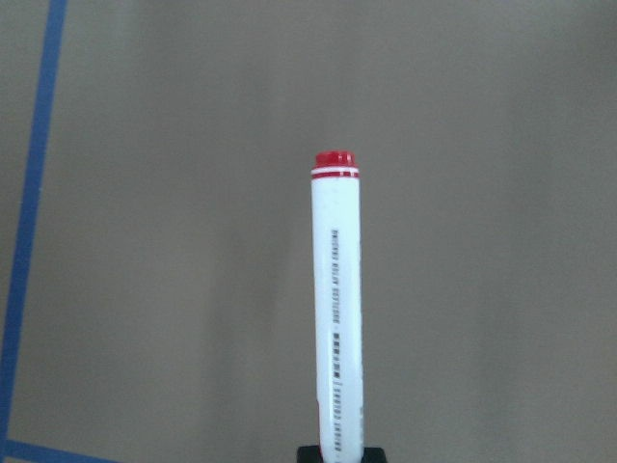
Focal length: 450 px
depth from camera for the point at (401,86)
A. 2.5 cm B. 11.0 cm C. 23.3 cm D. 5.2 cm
C. 23.3 cm

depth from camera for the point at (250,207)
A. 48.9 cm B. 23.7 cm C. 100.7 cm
B. 23.7 cm

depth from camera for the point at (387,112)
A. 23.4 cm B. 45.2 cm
A. 23.4 cm

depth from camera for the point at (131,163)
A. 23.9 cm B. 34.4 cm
A. 23.9 cm

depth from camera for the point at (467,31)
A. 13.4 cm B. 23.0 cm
B. 23.0 cm

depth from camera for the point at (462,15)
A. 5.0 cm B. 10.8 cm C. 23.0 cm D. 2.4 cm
C. 23.0 cm

